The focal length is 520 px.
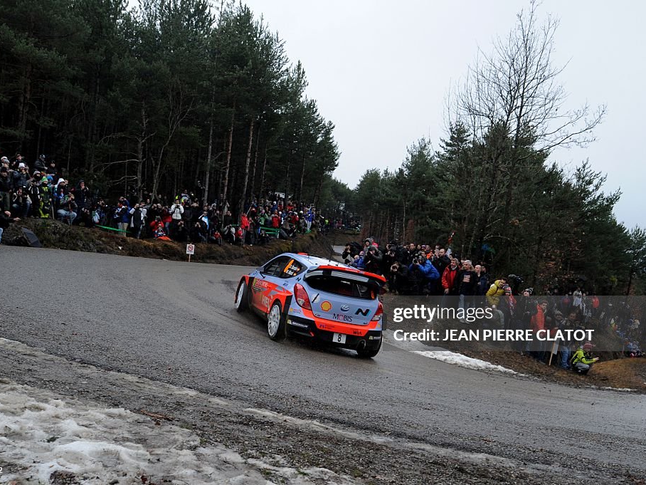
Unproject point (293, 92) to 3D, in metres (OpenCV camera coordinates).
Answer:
(-2.34, -11.79, 41.21)

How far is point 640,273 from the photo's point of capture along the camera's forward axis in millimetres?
68542

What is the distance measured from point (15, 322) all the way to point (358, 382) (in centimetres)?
507

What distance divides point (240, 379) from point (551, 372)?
10.2 meters

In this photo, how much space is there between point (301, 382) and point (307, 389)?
0.32 meters

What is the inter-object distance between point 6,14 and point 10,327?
98.3ft

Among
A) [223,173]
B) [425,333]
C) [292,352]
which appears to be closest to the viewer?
[292,352]

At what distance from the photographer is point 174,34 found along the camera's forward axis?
38.4 metres

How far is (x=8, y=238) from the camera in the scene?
18.3 metres

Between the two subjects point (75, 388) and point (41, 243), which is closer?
point (75, 388)

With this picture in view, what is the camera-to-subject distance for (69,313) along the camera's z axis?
871 centimetres

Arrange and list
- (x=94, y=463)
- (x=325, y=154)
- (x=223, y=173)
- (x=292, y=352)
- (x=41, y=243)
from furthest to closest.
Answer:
(x=325, y=154)
(x=223, y=173)
(x=41, y=243)
(x=292, y=352)
(x=94, y=463)

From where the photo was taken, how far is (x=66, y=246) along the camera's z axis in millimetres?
20547

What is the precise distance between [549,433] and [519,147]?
51.4 feet

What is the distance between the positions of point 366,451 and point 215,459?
1428 mm

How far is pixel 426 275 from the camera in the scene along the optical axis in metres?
17.8

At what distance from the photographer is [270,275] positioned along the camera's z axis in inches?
446

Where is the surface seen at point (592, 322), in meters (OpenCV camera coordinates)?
(9.97, 2.98, 19.60)

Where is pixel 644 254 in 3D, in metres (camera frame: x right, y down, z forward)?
(42.95, 1.62, 70.90)

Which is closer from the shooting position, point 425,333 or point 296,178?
point 425,333

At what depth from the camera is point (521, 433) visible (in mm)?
6264

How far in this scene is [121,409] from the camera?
15.2ft

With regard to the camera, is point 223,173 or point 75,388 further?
point 223,173
